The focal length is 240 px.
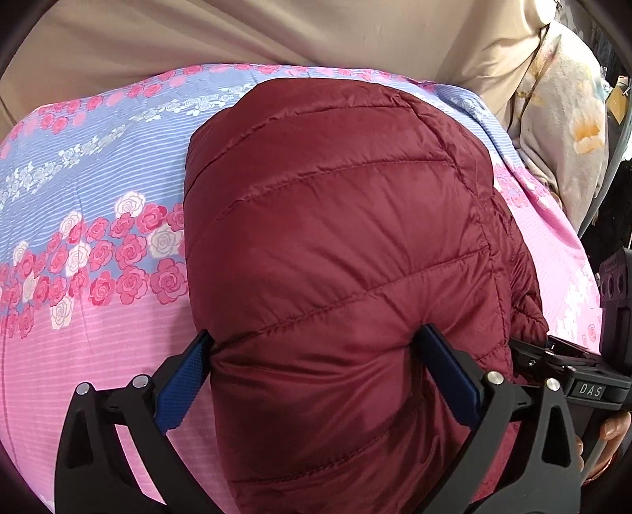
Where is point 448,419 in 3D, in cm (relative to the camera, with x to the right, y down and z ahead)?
(6.7, 7.9, 8.7)

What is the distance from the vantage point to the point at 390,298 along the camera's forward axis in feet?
0.323

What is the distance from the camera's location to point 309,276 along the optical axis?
92 millimetres

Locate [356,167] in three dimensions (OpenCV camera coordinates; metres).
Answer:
(0.020, -0.043, 0.107)

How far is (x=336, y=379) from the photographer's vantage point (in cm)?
8.6

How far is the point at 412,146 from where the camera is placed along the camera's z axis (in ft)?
0.388

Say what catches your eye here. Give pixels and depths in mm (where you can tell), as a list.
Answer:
- floral bed sheet (79, 222)
- floral pillow (565, 131)
- beige cloth (236, 35)
- dark red quilted puffer jacket (335, 222): 98 mm

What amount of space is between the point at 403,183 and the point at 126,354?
20.5 centimetres

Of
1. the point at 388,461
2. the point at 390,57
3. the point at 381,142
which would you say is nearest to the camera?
the point at 388,461

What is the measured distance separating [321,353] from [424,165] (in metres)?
0.108

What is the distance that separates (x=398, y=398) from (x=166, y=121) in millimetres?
339

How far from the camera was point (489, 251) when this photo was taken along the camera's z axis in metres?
0.122

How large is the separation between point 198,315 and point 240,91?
0.953 feet

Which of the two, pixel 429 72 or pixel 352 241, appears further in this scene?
pixel 429 72

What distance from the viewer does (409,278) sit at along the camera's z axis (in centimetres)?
10.3

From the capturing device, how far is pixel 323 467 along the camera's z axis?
0.232ft

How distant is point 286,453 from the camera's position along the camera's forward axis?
2.93 inches

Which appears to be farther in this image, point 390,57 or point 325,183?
point 390,57
